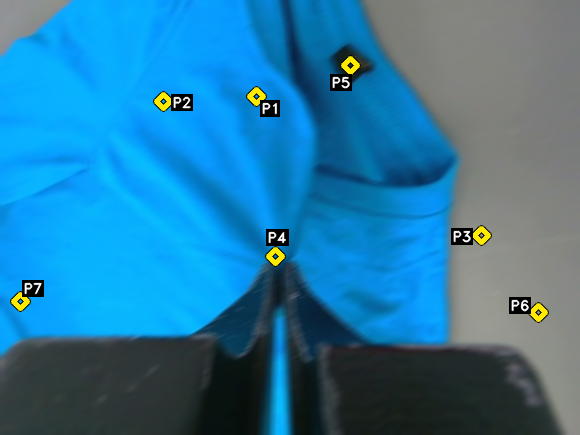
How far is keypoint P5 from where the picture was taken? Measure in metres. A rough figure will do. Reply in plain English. It's about 0.18 m away.
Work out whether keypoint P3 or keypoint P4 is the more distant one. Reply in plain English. Keypoint P3 is further.
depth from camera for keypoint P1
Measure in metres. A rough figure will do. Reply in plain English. Roughly 0.20 m.
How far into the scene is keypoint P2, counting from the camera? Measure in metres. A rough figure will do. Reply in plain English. Close to 0.24 m.
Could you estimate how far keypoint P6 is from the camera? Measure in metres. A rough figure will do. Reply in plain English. About 0.18 m from the camera.
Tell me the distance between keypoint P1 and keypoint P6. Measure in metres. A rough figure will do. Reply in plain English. Somewhere around 0.19 m.
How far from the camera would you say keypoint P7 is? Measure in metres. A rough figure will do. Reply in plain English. Roughly 0.41 m.
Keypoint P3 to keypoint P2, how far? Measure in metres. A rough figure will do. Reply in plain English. Somewhere around 0.21 m.
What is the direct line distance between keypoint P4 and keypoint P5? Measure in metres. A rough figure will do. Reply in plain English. Somewhere around 0.10 m.
